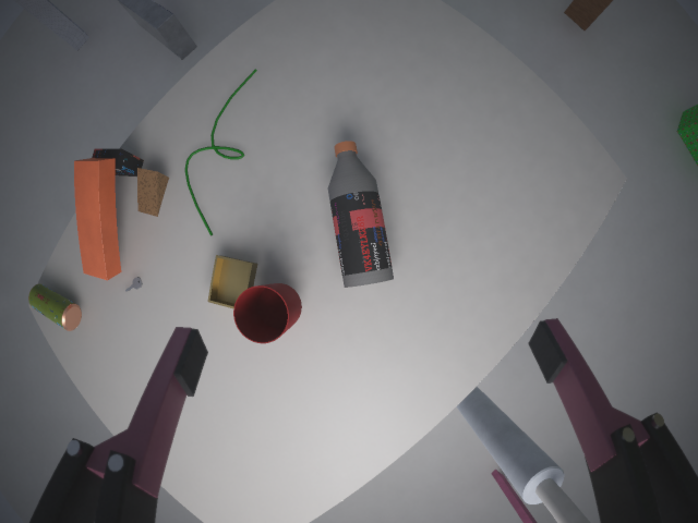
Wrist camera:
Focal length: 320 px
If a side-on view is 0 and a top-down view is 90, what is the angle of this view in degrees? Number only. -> 88
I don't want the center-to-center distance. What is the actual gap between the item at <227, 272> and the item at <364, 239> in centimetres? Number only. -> 12
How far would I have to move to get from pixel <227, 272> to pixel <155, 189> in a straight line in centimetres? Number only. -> 18
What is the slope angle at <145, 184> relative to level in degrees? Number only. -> 28
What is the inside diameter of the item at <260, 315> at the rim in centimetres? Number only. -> 6
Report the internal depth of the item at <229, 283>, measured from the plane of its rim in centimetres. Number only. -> 2
